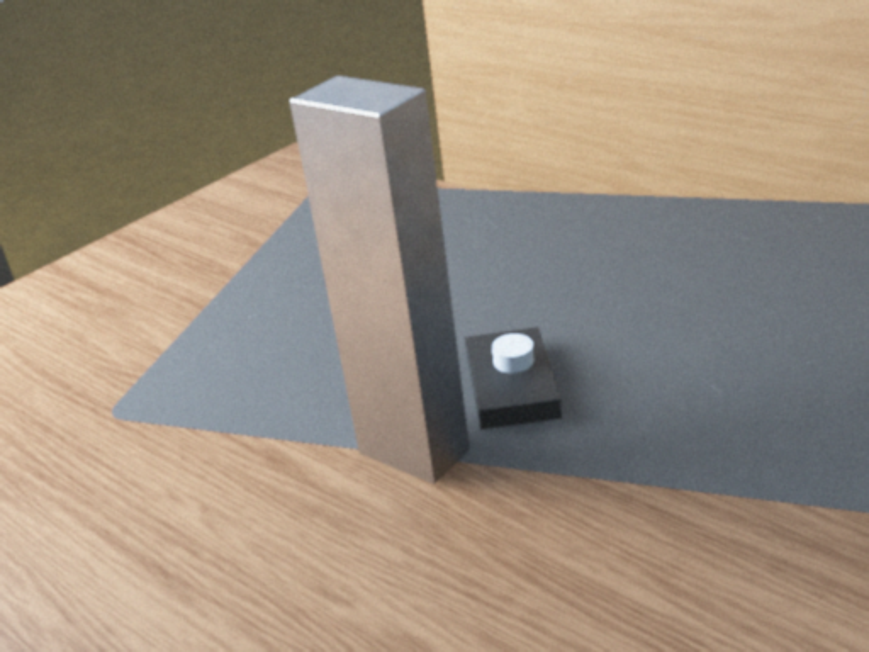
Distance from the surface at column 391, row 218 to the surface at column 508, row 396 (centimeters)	19.9
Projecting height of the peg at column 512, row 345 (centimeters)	1.4
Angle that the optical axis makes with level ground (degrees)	32
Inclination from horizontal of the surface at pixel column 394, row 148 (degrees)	90
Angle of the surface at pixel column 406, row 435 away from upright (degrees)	0
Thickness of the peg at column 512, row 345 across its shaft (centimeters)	2.9
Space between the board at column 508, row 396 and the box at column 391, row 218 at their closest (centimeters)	2.2
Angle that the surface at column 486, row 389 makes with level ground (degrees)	0
